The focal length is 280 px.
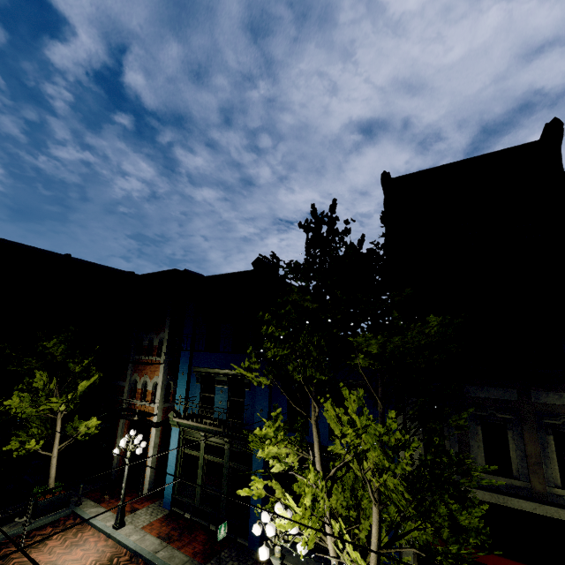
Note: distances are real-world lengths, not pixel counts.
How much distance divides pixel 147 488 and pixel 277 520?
37.5 feet

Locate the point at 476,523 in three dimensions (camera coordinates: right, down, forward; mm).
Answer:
(4276, 5309, 6234)

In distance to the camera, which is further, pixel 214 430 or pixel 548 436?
pixel 214 430

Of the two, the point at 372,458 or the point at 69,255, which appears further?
the point at 69,255

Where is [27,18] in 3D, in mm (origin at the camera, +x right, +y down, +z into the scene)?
(-71843, -74333, 79688)

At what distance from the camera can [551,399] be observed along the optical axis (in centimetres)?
777

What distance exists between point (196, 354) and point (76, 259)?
14.3m

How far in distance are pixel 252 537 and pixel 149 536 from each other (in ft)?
13.6

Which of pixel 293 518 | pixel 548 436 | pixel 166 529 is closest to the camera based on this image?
pixel 293 518

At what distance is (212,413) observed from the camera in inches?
535

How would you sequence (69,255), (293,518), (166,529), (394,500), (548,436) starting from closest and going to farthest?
1. (293,518)
2. (394,500)
3. (548,436)
4. (166,529)
5. (69,255)

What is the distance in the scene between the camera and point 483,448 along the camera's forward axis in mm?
8336

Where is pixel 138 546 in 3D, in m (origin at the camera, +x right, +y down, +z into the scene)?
(-5.42, 9.92, 10.60)

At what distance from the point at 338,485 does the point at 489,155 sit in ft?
37.7

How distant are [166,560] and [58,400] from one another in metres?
7.67

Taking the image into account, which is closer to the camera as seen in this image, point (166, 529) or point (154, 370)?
point (166, 529)

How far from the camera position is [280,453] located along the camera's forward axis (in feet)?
20.1

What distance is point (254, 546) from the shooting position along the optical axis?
10656 millimetres

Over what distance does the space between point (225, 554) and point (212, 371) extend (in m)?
6.75

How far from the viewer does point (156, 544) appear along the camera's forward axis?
10797mm

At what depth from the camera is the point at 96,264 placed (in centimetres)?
2284

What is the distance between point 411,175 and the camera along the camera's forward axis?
1078 centimetres

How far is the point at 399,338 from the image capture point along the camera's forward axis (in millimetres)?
6031
